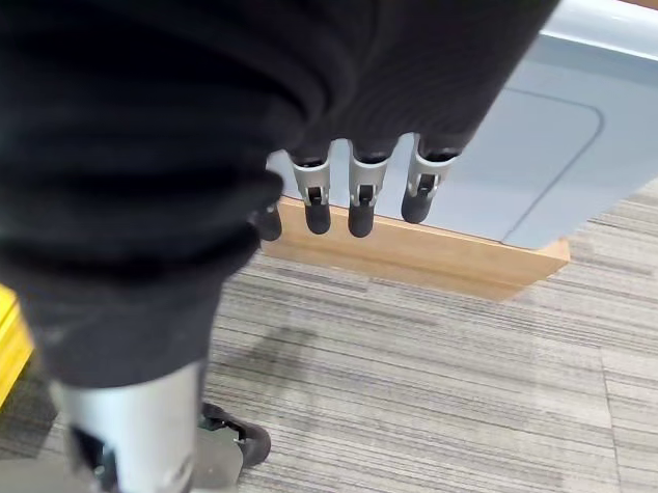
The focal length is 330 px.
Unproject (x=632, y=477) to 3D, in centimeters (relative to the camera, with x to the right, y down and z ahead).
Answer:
(51.5, 39.2, 54.4)

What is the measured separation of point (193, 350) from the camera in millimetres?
85

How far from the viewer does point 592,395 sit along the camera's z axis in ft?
1.984

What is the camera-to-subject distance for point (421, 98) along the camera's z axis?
0.086m

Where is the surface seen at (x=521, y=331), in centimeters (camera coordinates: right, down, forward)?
(37.9, 16.9, 65.7)

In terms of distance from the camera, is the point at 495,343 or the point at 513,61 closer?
the point at 513,61

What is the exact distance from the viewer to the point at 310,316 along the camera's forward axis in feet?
2.060

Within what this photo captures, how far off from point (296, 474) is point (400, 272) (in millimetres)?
404

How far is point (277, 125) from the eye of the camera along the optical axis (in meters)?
0.063

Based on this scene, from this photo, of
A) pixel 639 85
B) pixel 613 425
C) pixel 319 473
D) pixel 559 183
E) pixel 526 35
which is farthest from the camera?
pixel 613 425

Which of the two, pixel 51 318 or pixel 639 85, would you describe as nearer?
pixel 51 318

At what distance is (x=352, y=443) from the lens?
1.710 feet

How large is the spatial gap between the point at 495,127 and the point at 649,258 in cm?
74.0

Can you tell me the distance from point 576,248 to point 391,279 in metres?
0.447

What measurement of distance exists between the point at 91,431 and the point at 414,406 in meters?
0.563

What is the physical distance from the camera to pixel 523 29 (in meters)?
0.073

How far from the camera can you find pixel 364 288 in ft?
2.214

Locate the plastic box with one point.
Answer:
(536,153)
